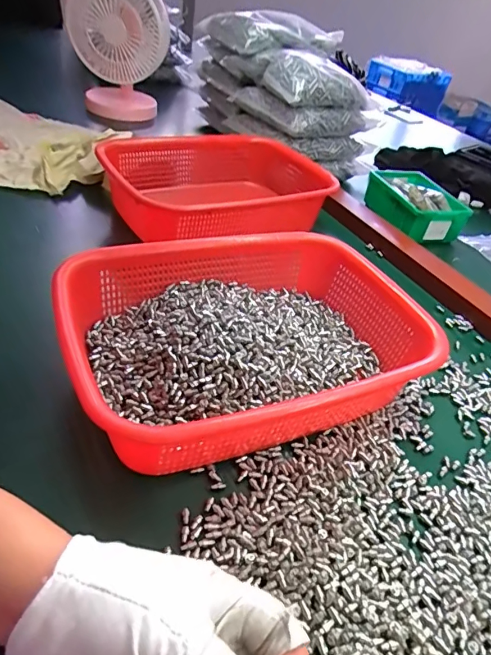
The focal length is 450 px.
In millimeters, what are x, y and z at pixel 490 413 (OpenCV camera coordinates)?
(220, 77, 403)

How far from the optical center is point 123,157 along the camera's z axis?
1.954 ft

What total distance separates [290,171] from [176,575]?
2.140 ft

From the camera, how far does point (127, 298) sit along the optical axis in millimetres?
413

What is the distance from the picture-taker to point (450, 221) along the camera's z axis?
645mm

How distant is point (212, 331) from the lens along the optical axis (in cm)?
35.8

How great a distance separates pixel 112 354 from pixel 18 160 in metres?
0.45

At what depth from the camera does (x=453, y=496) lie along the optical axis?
328 mm

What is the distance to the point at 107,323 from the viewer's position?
401 millimetres

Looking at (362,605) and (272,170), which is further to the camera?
(272,170)

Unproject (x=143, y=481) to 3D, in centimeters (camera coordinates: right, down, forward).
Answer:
(-6.9, 10.4, 30.4)

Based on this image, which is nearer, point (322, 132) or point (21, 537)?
point (21, 537)

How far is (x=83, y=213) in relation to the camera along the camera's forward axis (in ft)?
2.13

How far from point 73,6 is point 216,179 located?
17.63 inches

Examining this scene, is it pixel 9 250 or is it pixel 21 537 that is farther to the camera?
pixel 9 250

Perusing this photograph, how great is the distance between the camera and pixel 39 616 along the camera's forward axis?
173mm

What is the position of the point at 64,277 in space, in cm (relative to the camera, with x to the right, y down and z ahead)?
(-14.1, -3.9, 35.1)

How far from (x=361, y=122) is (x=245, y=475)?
0.66m

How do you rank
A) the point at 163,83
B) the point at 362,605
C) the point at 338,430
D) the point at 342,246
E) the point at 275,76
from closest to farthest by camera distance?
the point at 362,605 < the point at 338,430 < the point at 342,246 < the point at 275,76 < the point at 163,83

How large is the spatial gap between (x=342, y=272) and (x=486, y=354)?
18.0 centimetres

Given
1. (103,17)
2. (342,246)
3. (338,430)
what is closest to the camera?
(338,430)

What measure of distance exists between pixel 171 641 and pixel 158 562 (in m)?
0.04

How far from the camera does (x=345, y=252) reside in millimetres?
451
